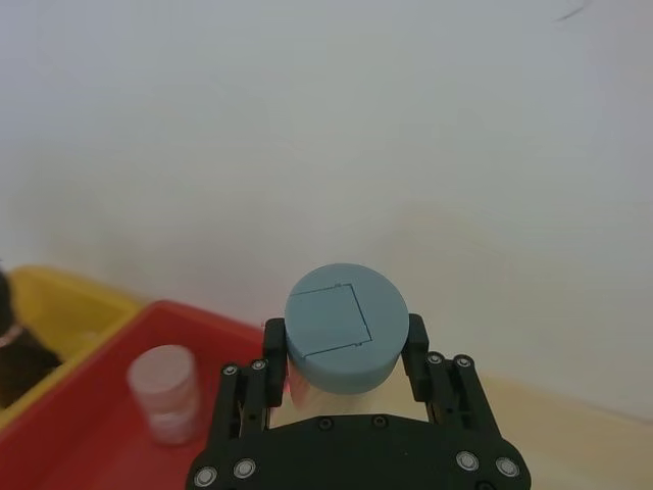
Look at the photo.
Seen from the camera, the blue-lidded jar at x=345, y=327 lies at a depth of 15.7 centimetres.
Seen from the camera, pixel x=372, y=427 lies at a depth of 11.0 centimetres.
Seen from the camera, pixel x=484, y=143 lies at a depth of 24.9 centimetres.
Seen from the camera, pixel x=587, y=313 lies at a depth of 28.4 centimetres.
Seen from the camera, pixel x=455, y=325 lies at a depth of 32.7 centimetres.
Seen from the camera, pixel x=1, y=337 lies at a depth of 33.3 centimetres.
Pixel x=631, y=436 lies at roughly 31.0 centimetres from the camera.
